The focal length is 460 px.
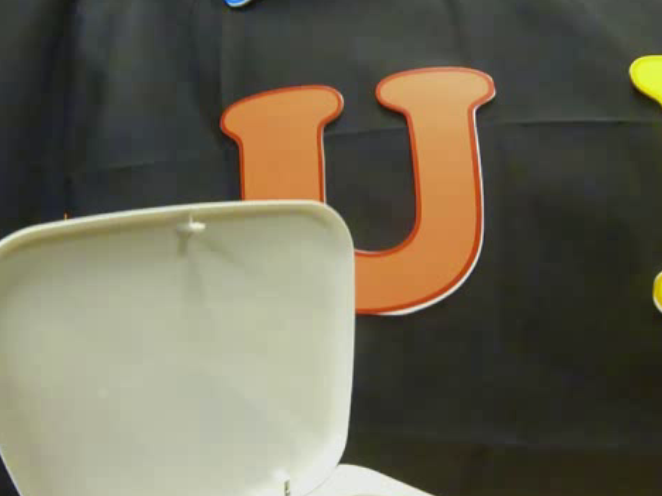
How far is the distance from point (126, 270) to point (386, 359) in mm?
347

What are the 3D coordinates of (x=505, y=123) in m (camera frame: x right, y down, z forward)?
(0.171, -0.145, 0.409)

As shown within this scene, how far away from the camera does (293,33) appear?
49.2 centimetres

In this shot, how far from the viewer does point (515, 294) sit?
40.7cm

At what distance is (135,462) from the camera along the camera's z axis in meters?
0.160

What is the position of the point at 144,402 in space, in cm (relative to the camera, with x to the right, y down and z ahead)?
(-7.7, 7.1, 16.5)

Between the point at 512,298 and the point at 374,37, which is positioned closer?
the point at 512,298

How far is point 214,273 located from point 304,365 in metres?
0.080

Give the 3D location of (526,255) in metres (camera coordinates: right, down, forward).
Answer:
(0.186, 0.001, 0.403)

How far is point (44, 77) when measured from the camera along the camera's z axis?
0.547m

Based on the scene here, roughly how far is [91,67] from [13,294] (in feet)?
2.002

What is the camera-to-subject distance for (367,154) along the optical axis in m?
0.462

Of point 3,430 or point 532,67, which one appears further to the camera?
point 532,67

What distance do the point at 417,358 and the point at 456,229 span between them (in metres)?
0.152

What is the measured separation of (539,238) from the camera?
15.63 inches

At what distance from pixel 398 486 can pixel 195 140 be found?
1.588ft

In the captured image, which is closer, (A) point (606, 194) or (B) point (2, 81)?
(A) point (606, 194)

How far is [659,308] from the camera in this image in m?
0.344

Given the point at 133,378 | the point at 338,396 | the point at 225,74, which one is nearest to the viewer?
the point at 133,378

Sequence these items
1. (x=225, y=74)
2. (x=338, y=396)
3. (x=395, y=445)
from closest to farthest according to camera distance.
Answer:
(x=338, y=396), (x=395, y=445), (x=225, y=74)

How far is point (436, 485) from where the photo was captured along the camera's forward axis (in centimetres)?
45.1

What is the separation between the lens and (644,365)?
0.352 meters

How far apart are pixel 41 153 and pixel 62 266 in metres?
0.550
